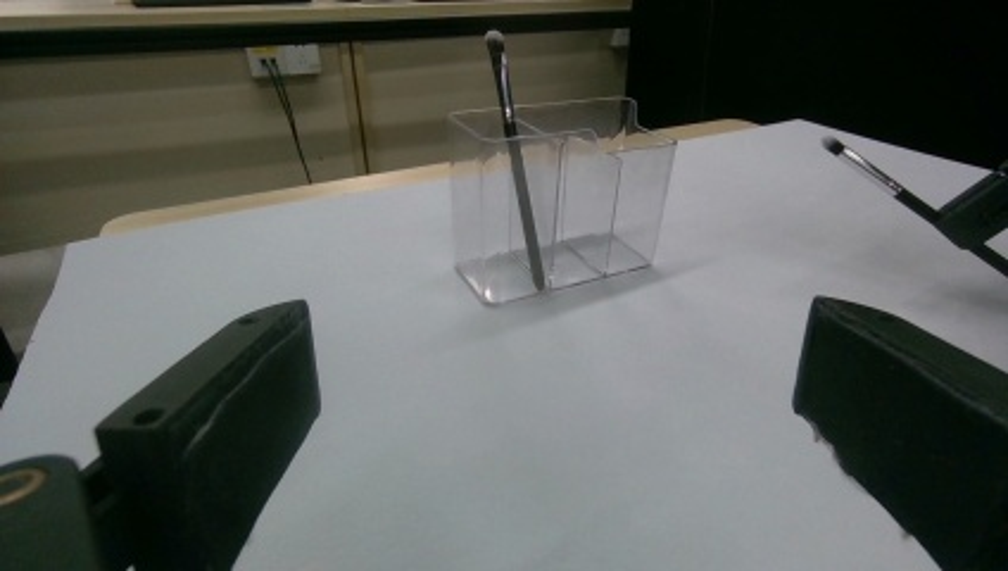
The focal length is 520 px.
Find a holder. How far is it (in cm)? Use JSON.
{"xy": [597, 162], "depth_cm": 28.6}
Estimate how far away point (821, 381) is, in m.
0.084
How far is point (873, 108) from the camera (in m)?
1.081
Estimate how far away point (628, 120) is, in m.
0.338
